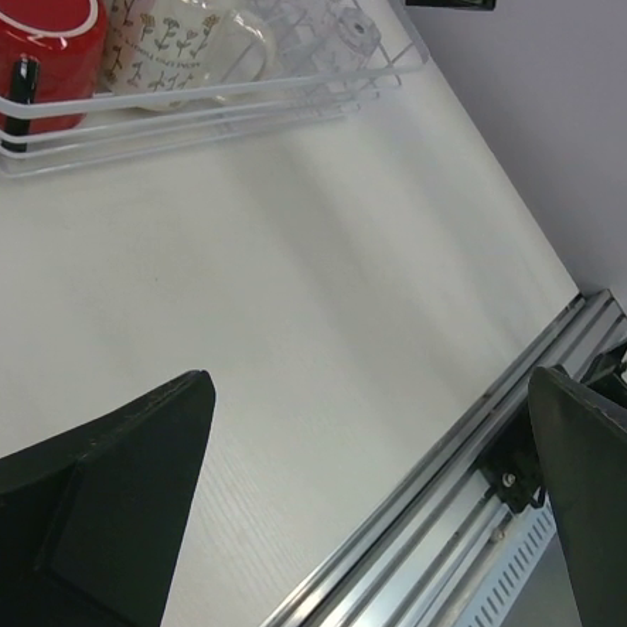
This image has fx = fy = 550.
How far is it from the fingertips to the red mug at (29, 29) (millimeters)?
Looks like 320 mm.
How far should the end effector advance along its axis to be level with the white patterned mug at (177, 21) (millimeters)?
The white patterned mug at (177, 21): 309 mm.
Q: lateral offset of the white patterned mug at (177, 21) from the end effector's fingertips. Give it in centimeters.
I'd say 13.2 cm to the left.
